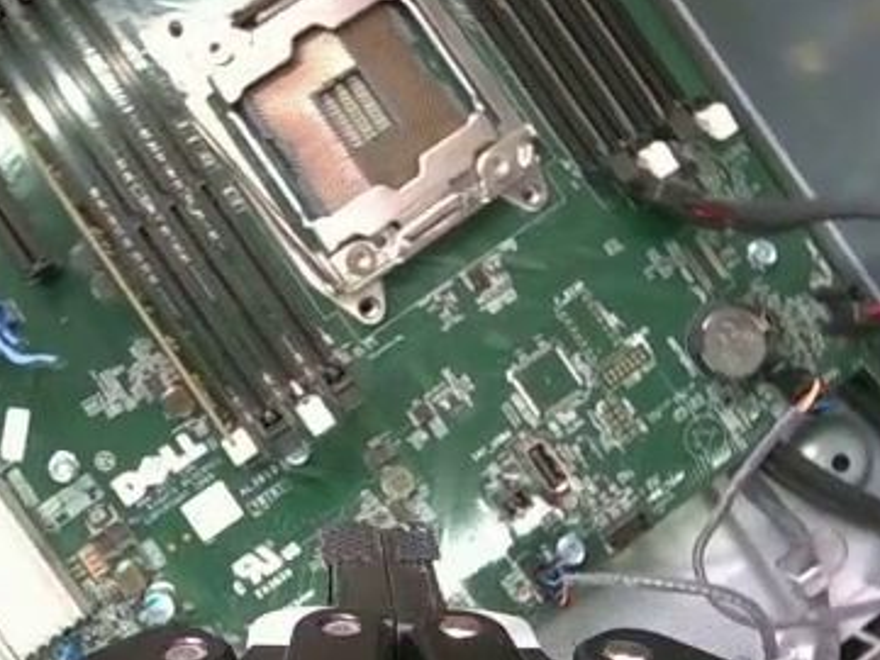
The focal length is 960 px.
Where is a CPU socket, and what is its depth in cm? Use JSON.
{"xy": [347, 96], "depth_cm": 26.9}
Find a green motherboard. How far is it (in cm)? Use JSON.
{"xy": [184, 407], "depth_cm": 26.0}
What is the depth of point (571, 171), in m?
0.274
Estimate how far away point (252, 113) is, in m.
0.266
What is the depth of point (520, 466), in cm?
26.6
